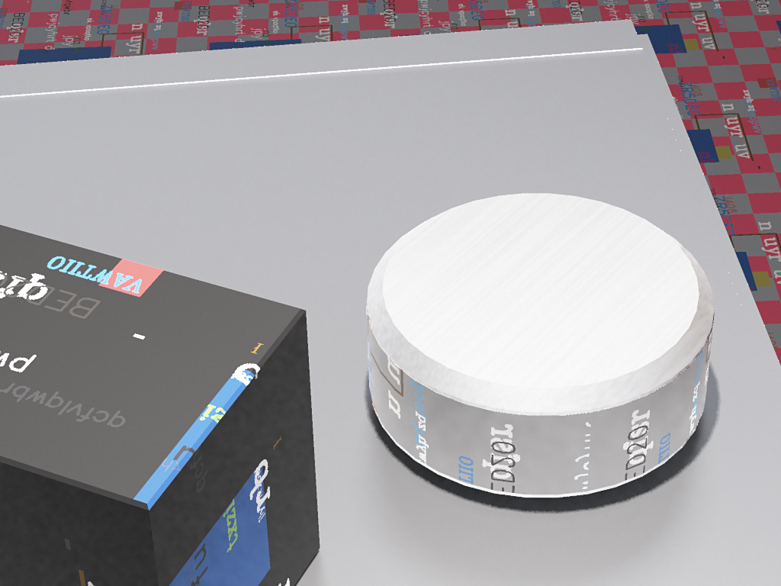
Prompt: Which has the larger distance to the camera, point (762,302) or point (351,317)? Format: JSON
Response: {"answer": "point (762,302)"}

Prompt: For this image, is the camera closer to the can near (539,345) or not, when compared with point (31,161)? Format: JSON
Response: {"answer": true}

Prompt: I want to know how far point (92,525) is from the camera. Answer in centimetres. Format: JSON
Response: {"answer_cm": 39.4}

Prompt: Would you say point (702,318) lies more than 20 cm from where the camera is? Format: JSON
Response: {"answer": true}

Prompt: Would you say point (121,250) sits under 100 cm away from the camera? Format: JSON
Response: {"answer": true}

